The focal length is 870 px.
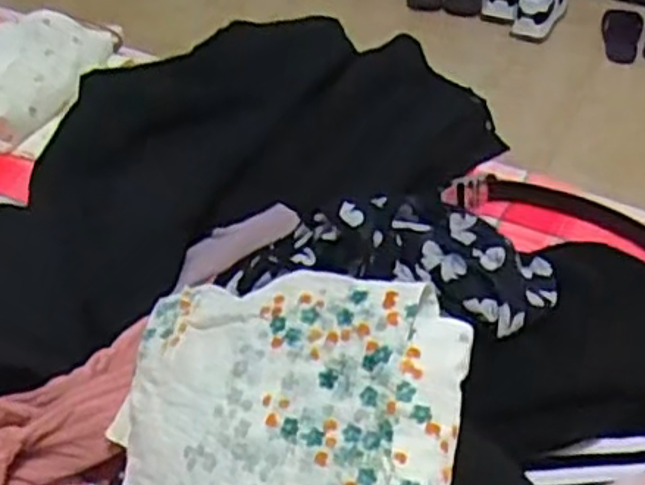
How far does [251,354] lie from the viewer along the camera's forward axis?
58.4 cm

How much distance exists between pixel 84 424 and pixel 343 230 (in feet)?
1.034

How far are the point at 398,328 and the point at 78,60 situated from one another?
0.745 metres

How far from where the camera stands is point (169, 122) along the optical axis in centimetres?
103.4

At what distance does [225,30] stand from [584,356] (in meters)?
0.662

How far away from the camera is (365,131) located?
1.154m

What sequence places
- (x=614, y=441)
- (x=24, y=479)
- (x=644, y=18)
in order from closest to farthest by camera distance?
(x=614, y=441)
(x=24, y=479)
(x=644, y=18)

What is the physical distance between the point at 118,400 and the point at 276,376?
0.858ft

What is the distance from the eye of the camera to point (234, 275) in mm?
712

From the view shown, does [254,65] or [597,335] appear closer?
[597,335]

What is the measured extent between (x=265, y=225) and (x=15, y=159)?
0.376 metres

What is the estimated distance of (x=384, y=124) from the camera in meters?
1.150

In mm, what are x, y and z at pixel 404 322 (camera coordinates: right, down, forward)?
(54, 52, 567)

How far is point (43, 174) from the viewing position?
3.054 feet

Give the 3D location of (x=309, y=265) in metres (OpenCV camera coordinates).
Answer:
(-0.009, 0.017, 0.629)

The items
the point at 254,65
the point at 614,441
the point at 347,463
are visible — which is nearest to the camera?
the point at 347,463

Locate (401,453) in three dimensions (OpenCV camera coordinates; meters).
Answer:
(0.048, 0.127, 0.523)

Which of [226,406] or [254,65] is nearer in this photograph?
[226,406]

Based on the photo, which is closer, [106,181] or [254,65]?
[106,181]

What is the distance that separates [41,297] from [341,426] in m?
0.418

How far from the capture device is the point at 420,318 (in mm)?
582

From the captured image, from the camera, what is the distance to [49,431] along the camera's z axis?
771 mm

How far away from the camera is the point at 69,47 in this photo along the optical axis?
3.769 ft
